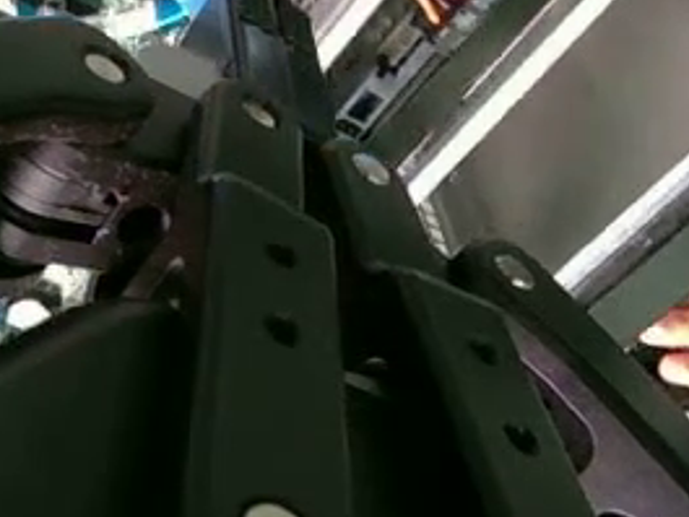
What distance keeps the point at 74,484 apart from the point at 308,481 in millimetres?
16

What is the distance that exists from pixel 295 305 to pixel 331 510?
0.022 m

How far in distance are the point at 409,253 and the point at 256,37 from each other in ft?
0.150

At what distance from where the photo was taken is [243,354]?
0.080 m

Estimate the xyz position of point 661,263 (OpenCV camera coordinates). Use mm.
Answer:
(74, 0, 259)

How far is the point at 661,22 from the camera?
0.296m

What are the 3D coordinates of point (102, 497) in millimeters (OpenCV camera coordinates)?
(-17, 17, 72)

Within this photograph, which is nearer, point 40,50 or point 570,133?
point 40,50

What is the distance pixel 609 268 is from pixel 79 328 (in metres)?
0.199

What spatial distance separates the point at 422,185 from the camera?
25.6 centimetres

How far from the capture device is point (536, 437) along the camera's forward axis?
3.64 inches

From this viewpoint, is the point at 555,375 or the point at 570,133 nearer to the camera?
the point at 555,375

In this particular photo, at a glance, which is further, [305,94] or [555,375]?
[305,94]

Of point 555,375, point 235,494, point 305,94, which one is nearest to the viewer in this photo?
point 235,494

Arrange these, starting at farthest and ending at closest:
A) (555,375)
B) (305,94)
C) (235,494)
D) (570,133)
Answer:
(570,133) → (305,94) → (555,375) → (235,494)

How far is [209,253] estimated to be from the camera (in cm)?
9.0

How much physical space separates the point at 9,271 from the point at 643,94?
225 millimetres

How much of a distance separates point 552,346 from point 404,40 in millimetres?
125

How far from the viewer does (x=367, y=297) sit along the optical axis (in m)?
0.110

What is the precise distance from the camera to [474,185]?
0.348m

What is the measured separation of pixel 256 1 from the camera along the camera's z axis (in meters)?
0.153

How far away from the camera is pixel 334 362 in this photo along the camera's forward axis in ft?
0.283

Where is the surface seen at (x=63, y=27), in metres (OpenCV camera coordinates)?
(-0.031, -0.026, 0.110)
